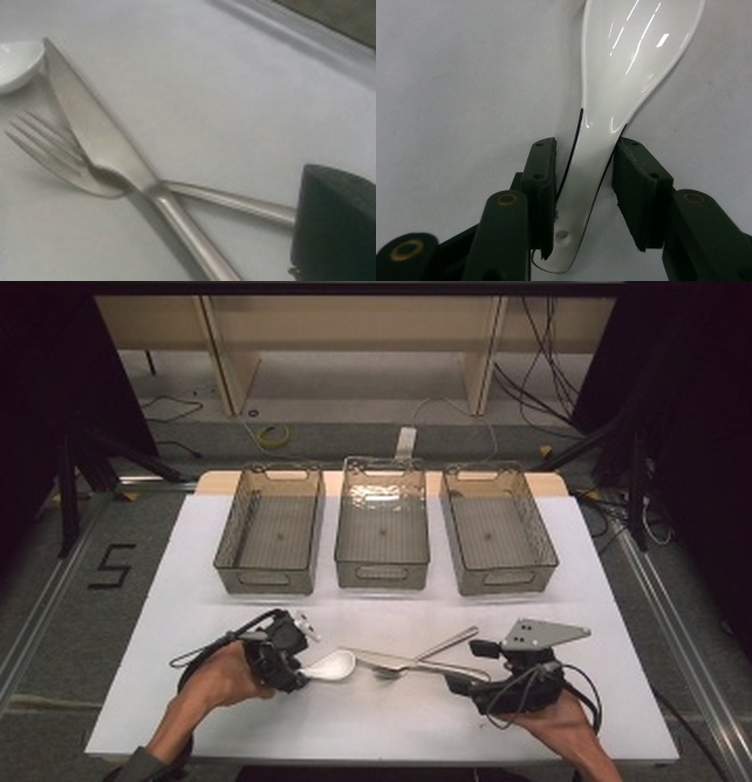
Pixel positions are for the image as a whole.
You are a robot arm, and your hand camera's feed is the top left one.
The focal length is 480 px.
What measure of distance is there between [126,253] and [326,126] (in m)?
0.11

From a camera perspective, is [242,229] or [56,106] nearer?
[242,229]

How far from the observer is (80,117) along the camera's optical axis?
238 mm

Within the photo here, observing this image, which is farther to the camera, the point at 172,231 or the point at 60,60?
the point at 60,60

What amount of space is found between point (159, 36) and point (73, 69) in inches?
2.13

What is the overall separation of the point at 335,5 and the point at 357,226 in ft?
0.66

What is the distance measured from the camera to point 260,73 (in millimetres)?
260

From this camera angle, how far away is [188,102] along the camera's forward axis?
24.8cm

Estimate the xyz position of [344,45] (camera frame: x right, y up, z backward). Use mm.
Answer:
(80, 50, -271)

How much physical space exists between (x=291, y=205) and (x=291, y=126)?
4.4 cm

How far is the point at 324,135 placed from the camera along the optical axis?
231 mm

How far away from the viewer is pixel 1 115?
9.72 inches

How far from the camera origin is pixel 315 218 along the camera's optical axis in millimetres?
98

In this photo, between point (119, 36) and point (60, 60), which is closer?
point (60, 60)

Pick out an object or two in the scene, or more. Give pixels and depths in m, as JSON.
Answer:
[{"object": "fork", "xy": [60, 158], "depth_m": 0.225}, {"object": "steel knife", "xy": [102, 133], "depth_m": 0.232}]

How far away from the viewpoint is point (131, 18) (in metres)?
0.30

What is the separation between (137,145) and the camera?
0.23m

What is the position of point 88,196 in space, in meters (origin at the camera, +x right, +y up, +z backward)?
(-0.045, -0.025, -0.211)
